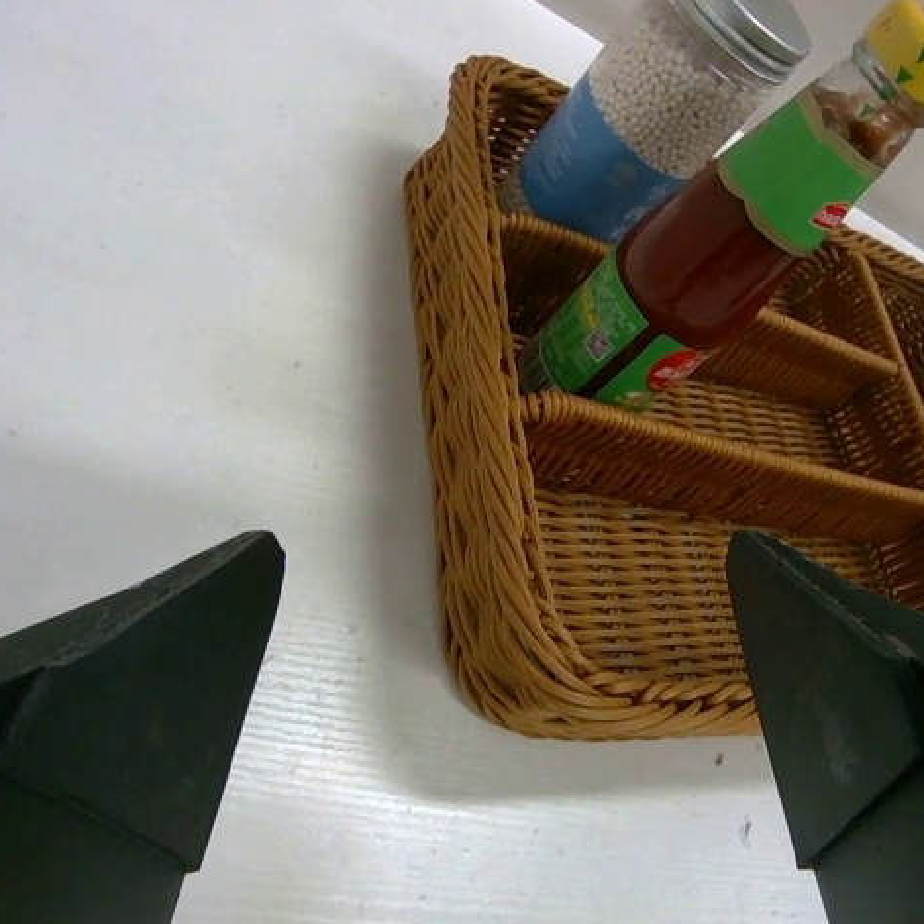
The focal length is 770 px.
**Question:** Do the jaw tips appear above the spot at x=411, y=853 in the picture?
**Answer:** yes

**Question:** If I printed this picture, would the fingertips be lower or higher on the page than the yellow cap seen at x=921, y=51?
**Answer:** lower

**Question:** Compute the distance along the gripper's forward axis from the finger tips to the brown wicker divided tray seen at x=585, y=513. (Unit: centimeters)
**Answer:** 10.1 cm

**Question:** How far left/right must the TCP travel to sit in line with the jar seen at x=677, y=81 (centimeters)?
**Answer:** right 5.8 cm

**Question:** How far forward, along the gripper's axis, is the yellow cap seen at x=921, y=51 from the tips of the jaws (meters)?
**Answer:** 0.121 m

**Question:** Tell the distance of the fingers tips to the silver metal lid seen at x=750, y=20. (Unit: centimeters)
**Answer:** 20.7 cm

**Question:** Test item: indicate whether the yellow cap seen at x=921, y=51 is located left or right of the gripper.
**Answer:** right

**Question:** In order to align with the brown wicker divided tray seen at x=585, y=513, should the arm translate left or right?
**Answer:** right

